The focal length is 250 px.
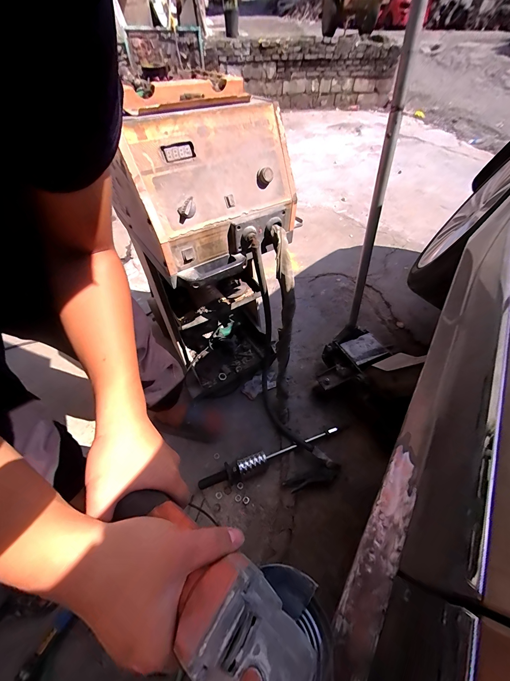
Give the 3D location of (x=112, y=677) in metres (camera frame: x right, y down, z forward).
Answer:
(-0.329, 0.776, 0.584)

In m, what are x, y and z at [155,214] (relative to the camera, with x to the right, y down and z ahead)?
(-0.199, -0.253, 0.509)

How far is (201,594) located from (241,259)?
59.7 cm

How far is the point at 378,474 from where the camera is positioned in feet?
2.715

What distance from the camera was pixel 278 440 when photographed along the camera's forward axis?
3.052 feet

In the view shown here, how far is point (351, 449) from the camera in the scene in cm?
90.2

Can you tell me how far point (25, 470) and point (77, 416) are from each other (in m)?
0.973

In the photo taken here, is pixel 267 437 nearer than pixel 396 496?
No

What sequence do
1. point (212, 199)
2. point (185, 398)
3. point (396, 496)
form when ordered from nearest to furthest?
point (396, 496) < point (212, 199) < point (185, 398)

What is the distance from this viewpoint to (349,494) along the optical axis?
82.5cm

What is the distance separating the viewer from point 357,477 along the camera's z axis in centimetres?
84.6

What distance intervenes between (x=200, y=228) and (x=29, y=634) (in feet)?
3.446

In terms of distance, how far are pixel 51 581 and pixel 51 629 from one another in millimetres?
789

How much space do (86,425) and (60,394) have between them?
228mm

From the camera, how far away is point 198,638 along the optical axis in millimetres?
172

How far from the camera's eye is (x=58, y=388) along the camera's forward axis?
1.081 m

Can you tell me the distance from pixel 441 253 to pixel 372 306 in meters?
0.524

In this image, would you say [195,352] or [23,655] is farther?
[195,352]

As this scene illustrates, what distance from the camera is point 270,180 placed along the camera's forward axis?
0.597m

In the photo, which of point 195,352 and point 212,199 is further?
point 195,352

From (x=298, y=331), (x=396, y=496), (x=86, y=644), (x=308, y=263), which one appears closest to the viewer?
(x=396, y=496)

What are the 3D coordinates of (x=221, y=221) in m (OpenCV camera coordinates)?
(-0.075, -0.271, 0.575)

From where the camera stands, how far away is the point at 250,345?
1109 mm
